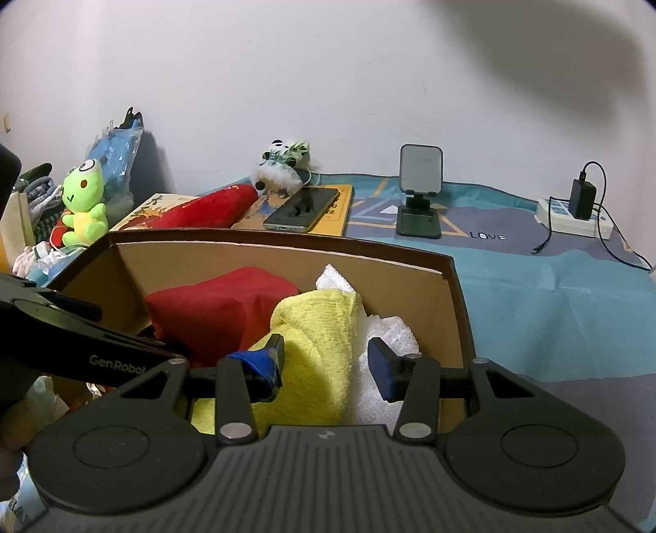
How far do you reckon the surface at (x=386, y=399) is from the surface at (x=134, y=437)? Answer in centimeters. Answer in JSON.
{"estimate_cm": 8.1}

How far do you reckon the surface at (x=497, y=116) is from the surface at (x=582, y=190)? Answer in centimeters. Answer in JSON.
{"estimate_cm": 19.9}

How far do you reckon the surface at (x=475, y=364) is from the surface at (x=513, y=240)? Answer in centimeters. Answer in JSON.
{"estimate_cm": 40.5}

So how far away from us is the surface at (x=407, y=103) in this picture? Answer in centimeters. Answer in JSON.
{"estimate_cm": 46.7}

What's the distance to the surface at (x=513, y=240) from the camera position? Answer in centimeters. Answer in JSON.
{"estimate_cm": 40.9}

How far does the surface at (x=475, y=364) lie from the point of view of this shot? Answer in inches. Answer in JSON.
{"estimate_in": 3.5}

